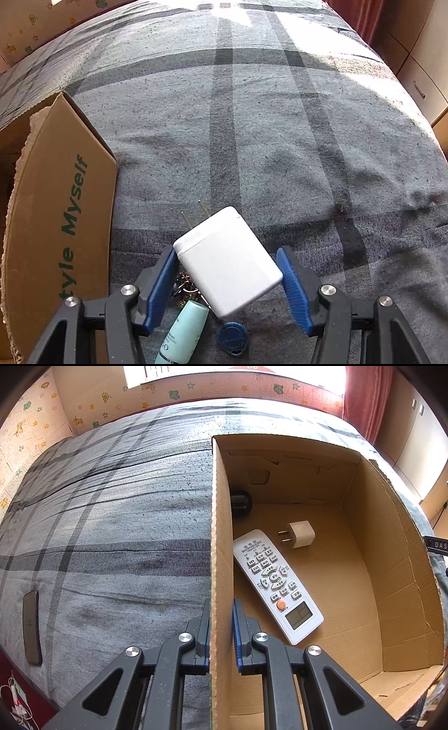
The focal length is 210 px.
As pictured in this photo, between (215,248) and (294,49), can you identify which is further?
(294,49)

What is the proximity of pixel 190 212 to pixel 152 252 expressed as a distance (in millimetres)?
52

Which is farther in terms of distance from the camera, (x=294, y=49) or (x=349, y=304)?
(x=294, y=49)

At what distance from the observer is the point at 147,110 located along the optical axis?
251 mm

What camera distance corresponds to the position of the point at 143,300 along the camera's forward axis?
7.0cm

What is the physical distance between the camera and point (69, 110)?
128mm

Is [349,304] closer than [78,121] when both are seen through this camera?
Yes

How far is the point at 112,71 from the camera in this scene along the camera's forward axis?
31.0cm

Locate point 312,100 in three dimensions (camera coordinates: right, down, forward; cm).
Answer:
(11.6, -11.1, 24.4)

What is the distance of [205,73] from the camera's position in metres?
0.28

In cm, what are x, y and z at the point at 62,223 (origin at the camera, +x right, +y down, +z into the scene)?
(-11.7, 2.7, 11.5)

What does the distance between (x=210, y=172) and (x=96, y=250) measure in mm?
132

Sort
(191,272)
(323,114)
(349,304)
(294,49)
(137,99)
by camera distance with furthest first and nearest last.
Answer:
(294,49) > (137,99) > (323,114) > (191,272) > (349,304)

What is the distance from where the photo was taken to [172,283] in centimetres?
10.1

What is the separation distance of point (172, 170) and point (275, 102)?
0.15 m

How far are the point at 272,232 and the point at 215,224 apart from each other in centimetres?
8.3

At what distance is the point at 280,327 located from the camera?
0.14m

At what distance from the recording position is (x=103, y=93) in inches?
11.11

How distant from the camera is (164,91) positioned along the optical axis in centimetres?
26.4

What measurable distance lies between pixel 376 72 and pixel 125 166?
44.6 cm

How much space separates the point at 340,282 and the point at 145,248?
178 millimetres

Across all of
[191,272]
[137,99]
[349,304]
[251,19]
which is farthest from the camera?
[251,19]

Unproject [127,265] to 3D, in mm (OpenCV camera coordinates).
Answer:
(-91, 76, 168)
